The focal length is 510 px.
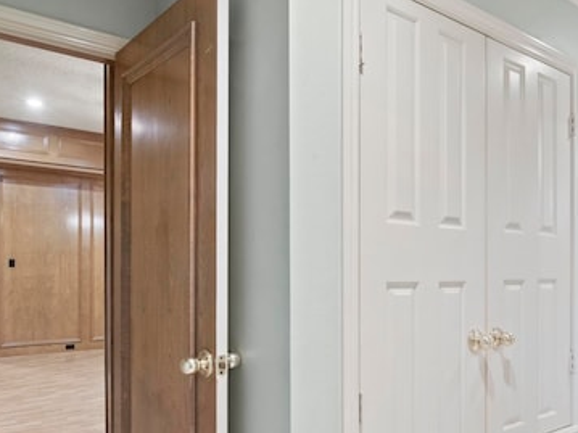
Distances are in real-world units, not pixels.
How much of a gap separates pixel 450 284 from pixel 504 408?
60 cm

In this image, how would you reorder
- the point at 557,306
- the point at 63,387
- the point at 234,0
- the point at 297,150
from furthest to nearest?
the point at 63,387, the point at 557,306, the point at 234,0, the point at 297,150

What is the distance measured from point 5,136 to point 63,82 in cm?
225

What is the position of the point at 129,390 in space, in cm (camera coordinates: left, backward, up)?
(64, -209, -71)

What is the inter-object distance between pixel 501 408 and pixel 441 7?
1519mm

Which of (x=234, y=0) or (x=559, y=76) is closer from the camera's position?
(x=234, y=0)

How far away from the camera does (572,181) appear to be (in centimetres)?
225

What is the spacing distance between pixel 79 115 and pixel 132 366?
4782mm

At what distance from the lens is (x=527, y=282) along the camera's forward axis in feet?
6.57

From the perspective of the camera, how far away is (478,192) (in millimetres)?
1868

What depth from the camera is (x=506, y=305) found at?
6.29 ft

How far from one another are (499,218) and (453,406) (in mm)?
752

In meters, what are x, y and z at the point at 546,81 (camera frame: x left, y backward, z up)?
(-1.15, -2.20, 0.60)

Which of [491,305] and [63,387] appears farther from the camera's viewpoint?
[63,387]

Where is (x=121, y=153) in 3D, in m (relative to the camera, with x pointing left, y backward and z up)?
(0.68, -2.24, 0.25)

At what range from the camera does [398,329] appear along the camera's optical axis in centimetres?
161

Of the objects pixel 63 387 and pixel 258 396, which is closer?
pixel 258 396

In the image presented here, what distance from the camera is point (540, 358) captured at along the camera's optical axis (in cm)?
202

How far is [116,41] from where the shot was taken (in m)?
2.32

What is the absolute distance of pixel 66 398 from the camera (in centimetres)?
514

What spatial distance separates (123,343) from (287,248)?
1.04 meters

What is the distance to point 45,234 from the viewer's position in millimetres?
7854

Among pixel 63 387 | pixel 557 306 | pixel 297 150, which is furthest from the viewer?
pixel 63 387
